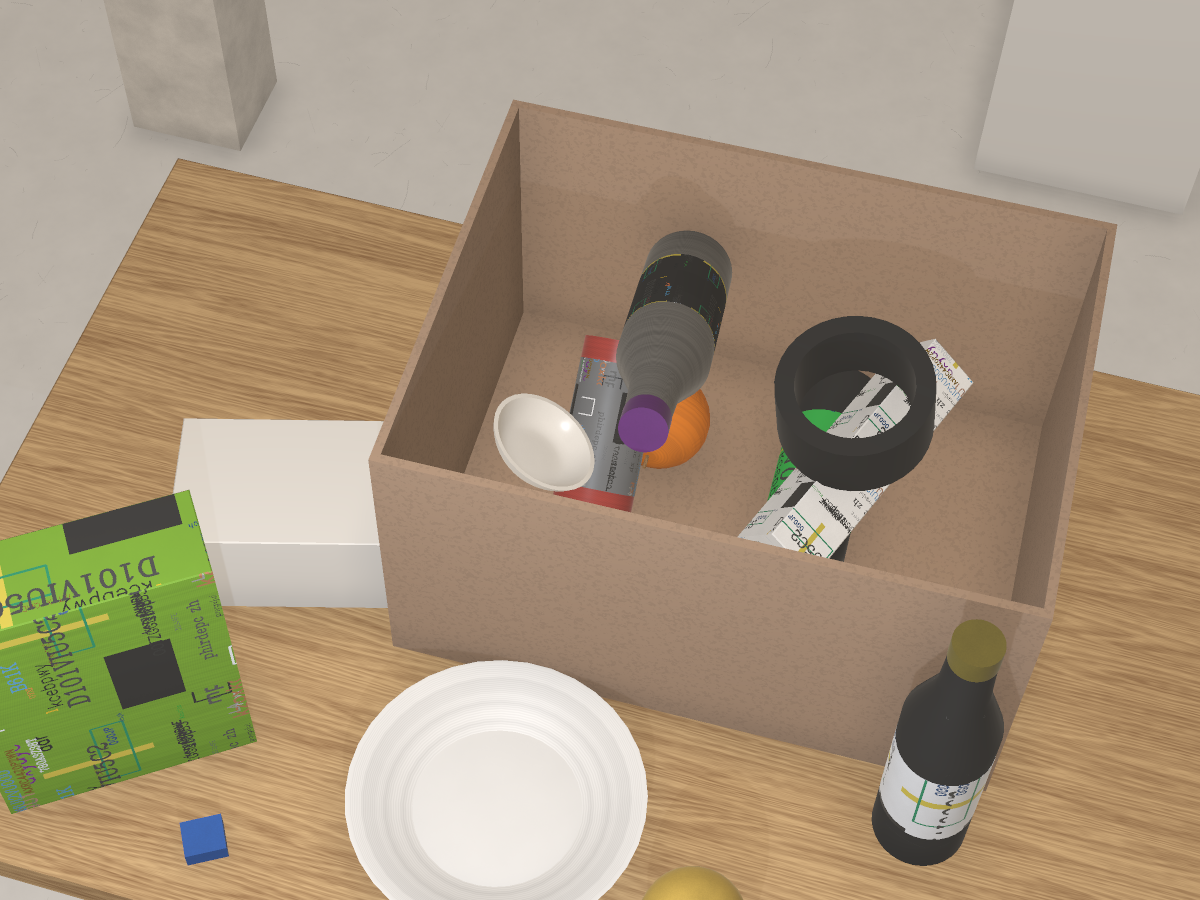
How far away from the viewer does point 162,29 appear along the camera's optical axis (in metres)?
2.53

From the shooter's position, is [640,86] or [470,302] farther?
[640,86]

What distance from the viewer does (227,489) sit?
53.55 inches

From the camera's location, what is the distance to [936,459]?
1.48 m

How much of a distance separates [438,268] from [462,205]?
1077 millimetres

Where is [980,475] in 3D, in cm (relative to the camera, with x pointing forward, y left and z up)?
(147.1, -27.0, -1.8)

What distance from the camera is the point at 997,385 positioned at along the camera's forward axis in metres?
1.47

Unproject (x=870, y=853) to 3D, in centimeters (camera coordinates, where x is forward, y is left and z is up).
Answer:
(130.9, -17.1, -25.4)

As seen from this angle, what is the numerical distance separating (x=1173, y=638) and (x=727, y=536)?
392 mm

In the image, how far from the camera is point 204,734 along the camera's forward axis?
1.32 m

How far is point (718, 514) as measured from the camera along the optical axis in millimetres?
1449

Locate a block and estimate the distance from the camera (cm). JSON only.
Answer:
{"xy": [204, 839], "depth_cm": 129.4}

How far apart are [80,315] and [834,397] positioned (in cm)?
135.6

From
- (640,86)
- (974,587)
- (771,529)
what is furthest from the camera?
(640,86)

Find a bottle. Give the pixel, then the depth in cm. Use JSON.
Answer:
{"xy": [670, 333], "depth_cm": 128.2}

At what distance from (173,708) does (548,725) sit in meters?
0.24

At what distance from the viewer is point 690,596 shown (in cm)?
123.6

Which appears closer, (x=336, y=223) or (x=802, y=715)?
(x=802, y=715)

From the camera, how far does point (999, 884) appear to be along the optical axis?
1299mm
